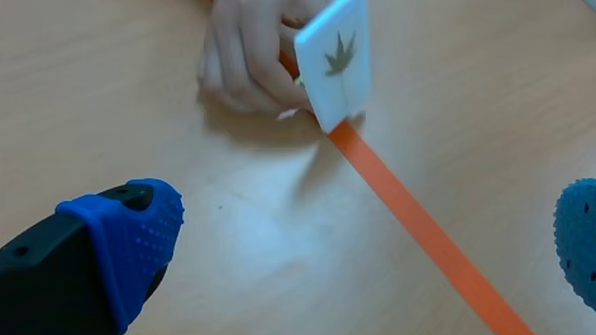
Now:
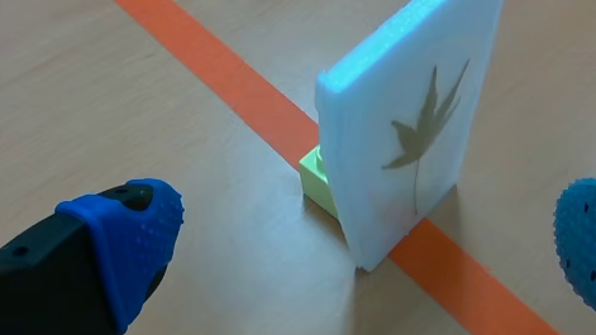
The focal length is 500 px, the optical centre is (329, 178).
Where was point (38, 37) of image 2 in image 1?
[164, 2]
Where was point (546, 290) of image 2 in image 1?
[392, 154]
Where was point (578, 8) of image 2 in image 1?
[448, 37]
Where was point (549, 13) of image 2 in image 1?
[432, 37]
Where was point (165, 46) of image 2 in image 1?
hidden
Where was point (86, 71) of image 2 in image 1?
[189, 24]
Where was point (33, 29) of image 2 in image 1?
out of view
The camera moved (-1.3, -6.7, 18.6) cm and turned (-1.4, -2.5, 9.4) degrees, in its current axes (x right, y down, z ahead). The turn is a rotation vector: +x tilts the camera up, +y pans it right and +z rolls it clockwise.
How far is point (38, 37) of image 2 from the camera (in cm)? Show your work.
Same point in image 1: (164, 2)
Lens distortion: small
Corrected for the turn = (164, 2) rotated by (1.4, 2.5, -9.4) degrees = (159, 18)
Shift in x = 159 - 38 = 121 px
Pixels from centre = 159 - 329 = -170 px
Depth = (focal length × move right - pixels from centre × move ahead) / shift = (500 × (-1.3) - (-170) × 18.6) / 121 = (-650 - (-3162)) / 121 = 2512 / 121 = 20.8 cm
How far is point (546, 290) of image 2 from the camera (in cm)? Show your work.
Same point in image 1: (392, 154)
Lens distortion: small
Corrected for the turn = (392, 154) rotated by (1.4, 2.5, -9.4) degrees = (409, 130)
Shift in y = 130 - 290 = -160 px
Pixels from centre = 130 - 178 = -48 px
Depth = (focal length × move down - pixels from centre × move ahead) / shift = (500 × (-6.7) - (-48) × 18.6) / (-160) = (-3350 - (-892.8)) / (-160) = -2457.2 / (-160) = 15.4 cm
